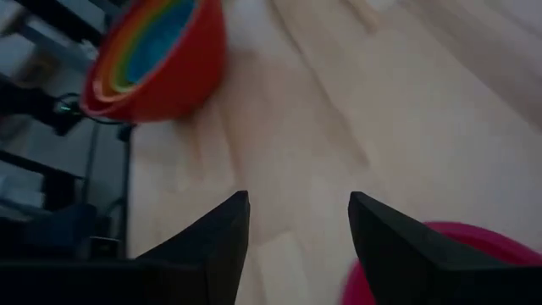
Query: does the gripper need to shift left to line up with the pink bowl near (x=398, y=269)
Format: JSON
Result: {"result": false}
